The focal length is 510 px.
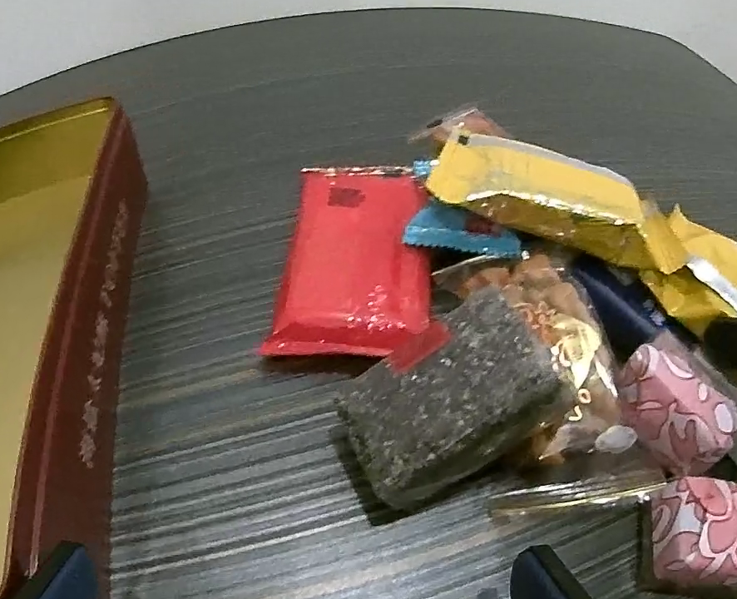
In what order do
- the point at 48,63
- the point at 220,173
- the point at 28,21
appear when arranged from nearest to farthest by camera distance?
1. the point at 220,173
2. the point at 28,21
3. the point at 48,63

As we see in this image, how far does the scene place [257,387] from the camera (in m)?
0.168

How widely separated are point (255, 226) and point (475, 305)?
12.2cm

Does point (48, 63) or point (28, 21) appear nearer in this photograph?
point (28, 21)

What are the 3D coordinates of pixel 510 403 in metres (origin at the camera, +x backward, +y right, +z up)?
(-0.119, 0.035, -0.024)

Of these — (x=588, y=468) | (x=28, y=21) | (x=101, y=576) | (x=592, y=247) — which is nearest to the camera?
(x=101, y=576)

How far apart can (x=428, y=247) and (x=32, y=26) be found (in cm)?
40.5

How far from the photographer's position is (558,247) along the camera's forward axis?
7.22 inches

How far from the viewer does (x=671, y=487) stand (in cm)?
13.1

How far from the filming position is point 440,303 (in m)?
0.195

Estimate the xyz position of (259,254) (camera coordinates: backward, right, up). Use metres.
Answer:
(-0.210, -0.045, 0.020)

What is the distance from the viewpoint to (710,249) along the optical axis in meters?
0.177

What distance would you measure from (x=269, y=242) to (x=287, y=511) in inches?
4.57

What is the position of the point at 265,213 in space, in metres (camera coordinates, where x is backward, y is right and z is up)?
(-0.228, -0.045, 0.040)

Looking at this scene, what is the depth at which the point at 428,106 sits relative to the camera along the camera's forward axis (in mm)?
306

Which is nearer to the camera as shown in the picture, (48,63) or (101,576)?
(101,576)

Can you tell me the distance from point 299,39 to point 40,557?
40.5 centimetres

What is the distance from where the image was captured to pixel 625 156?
0.958 ft

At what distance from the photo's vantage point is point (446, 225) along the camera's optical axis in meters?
0.193

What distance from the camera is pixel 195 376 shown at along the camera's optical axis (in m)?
0.169

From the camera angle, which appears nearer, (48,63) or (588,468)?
(588,468)

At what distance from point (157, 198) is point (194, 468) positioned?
0.147 metres
